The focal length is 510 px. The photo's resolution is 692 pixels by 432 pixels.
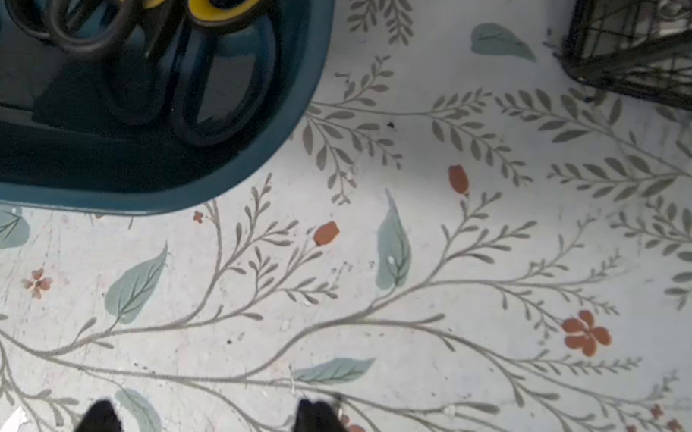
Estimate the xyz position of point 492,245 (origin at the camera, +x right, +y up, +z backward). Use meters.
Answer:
(0.050, -0.008, -0.206)

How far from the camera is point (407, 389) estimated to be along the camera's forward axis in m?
0.21

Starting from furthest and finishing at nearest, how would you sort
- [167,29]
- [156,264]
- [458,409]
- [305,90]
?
[458,409] > [156,264] > [167,29] > [305,90]

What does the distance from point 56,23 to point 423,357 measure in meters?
0.17

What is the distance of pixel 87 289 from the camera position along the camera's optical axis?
7.31 inches

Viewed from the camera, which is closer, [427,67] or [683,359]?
[427,67]

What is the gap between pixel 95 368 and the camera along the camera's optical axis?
189 millimetres

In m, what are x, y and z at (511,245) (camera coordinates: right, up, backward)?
(0.056, -0.008, -0.207)

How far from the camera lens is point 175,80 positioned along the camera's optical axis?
0.553ft

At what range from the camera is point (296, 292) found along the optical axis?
197 millimetres

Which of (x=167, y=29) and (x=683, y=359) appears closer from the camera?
(x=167, y=29)

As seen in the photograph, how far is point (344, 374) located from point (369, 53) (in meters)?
0.11

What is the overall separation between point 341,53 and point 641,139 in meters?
0.11

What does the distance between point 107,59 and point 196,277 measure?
8.3cm

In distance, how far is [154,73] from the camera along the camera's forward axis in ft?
0.55

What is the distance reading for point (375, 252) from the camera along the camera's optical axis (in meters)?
0.20

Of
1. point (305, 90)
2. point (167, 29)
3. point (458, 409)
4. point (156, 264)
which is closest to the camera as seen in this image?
point (305, 90)

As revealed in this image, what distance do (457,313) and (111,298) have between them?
12.8cm

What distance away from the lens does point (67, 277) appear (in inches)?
7.24

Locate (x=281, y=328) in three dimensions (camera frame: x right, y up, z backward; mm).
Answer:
(-25, -39, -198)

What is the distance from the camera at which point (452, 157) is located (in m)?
0.20

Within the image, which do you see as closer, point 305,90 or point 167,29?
point 305,90

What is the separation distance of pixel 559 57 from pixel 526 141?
31 millimetres
